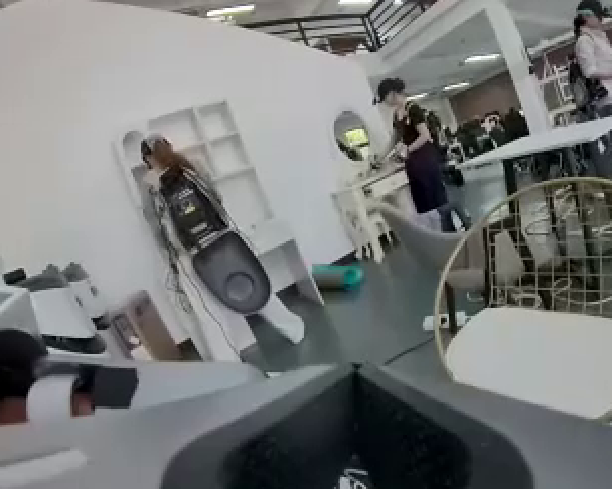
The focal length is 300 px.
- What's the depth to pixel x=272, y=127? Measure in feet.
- About 8 ft
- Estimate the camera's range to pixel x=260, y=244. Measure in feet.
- About 7 ft
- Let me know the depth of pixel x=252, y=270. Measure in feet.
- About 5 ft
